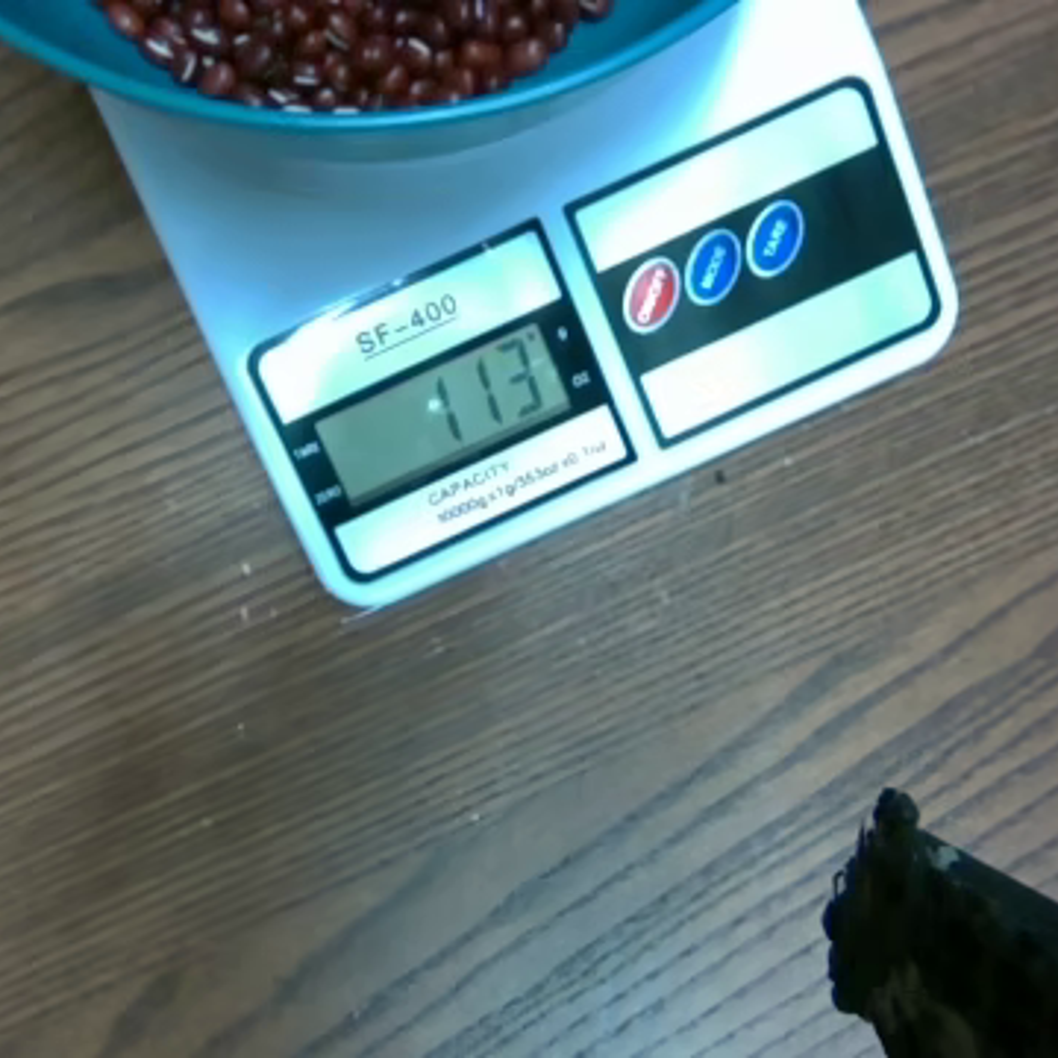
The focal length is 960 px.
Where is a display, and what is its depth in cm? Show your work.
Pixel: (451, 409)
Edges: (329, 462), (553, 365)
Apparent size = √((553 − 329)² + (462 − 365)²) = 244 px
Physical size ≈ 5.2 cm
Depth = focal length × physical size ÷ apparent size = 960 × 5.2 ÷ 244 = 20.5 cm
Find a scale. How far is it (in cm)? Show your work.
Pixel: (521, 318)
Edges: (219, 361), (882, 66)
Apparent size = √((882 − 219)² + (361 − 66)²) = 726 px
Physical size ≈ 15.2 cm
Depth = focal length × physical size ÷ apparent size = 960 × 15.2 ÷ 726 = 20.1 cm
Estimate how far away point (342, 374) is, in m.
0.204
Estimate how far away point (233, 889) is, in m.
0.228
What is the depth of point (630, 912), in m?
0.229
